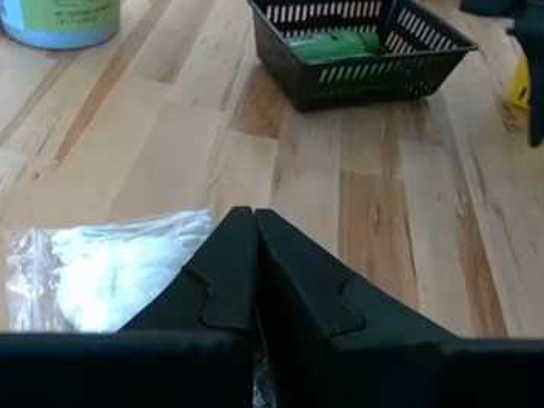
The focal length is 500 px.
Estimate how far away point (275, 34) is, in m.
0.38
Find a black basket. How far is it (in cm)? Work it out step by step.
Location: (399, 74)
Opposite edges: (257, 54), (476, 43)
Size in pixels = sqrt((476 - 257)^2 + (54 - 43)^2) = 219 px
Physical size ≈ 17.0 cm
Distance from the camera = focal length * physical size / size in pixels = 500 * 17.0 / 219 = 38.8 cm
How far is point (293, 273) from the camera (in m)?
0.07
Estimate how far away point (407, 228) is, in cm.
30.5
